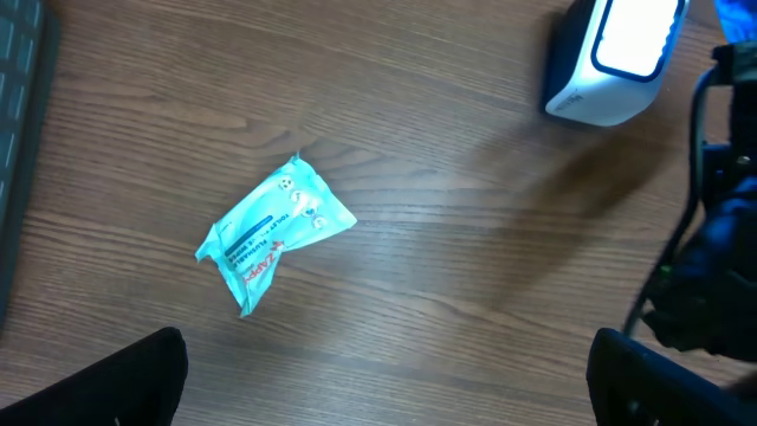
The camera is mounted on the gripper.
sideways and vertical correction to aim the gripper at the white scanner at [610, 58], in inches?
Answer:
right 8.3; up 1.8
Which side of the fingers is the teal packet at [276, 232] on, and how far over, in inches?
Answer:
left 3.5
Could you estimate how far the white scanner at [610, 58] is from the camera, in inches?
Answer:
13.6
